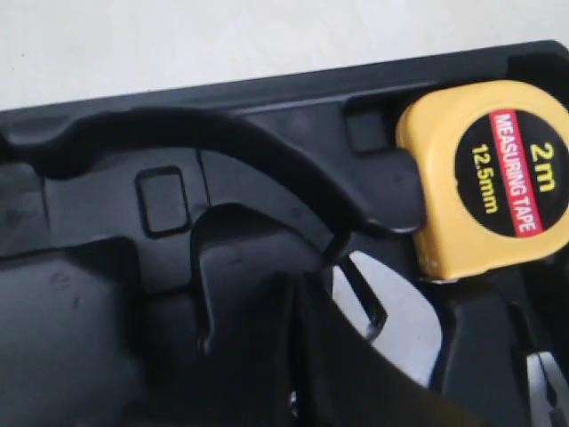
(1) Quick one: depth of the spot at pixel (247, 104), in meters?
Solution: 0.117 m
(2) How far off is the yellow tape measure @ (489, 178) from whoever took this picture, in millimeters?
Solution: 125 mm
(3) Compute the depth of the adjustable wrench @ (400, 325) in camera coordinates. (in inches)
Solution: 4.5 in
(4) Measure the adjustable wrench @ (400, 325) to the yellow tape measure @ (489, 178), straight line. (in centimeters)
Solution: 4.9 cm
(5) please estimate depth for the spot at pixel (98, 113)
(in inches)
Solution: 4.4 in
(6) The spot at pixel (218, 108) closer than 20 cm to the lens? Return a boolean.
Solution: true
